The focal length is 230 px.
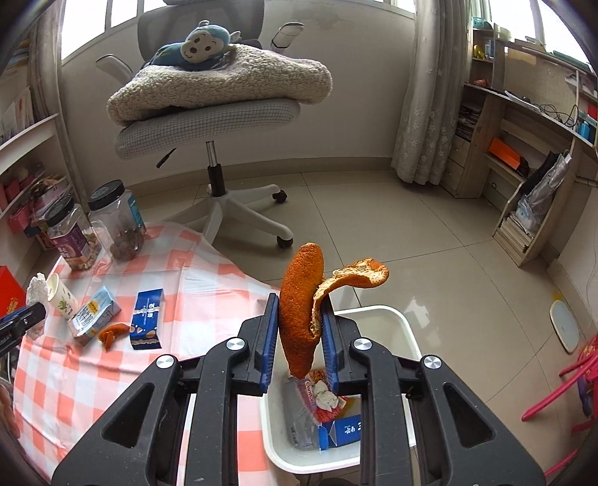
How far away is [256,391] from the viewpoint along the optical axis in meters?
0.065

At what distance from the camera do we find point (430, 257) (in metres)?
0.808

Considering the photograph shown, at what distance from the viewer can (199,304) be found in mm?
342

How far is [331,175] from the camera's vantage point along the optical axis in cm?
129.7

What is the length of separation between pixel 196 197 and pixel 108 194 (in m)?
0.843

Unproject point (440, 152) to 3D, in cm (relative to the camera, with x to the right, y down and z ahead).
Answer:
(80.3, -52.1, 105.7)

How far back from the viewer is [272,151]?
1.227 metres

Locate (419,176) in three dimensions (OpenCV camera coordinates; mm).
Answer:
(688, -390, 1152)

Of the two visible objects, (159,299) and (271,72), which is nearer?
(159,299)

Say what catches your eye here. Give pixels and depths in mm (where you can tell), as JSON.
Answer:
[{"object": "blue packet", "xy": [148, 318], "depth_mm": 297}, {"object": "white bin", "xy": [396, 325], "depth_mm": 327}, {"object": "table", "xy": [112, 378]}, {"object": "blue carton", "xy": [342, 430], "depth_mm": 334}]

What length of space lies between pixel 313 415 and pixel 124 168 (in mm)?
1490

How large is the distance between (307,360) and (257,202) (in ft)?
3.321

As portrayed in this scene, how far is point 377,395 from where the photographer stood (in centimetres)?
5.2

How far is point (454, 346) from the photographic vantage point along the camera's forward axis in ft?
1.730

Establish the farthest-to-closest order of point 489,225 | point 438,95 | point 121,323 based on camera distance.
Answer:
point 489,225 → point 438,95 → point 121,323

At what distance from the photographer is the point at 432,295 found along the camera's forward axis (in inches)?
26.58

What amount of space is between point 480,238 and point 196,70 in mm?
1325

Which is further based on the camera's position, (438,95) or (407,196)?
(407,196)
